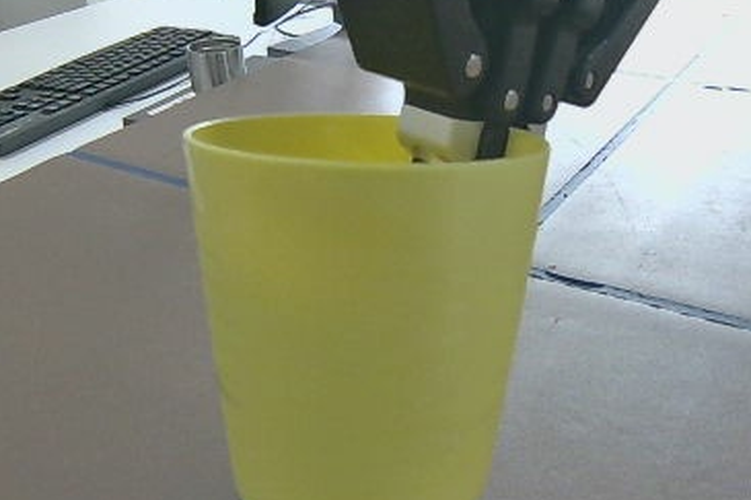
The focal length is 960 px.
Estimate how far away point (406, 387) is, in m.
0.241
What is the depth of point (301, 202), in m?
0.219
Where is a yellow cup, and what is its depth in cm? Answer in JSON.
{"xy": [365, 272], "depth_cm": 22.7}
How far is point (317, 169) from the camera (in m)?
0.217
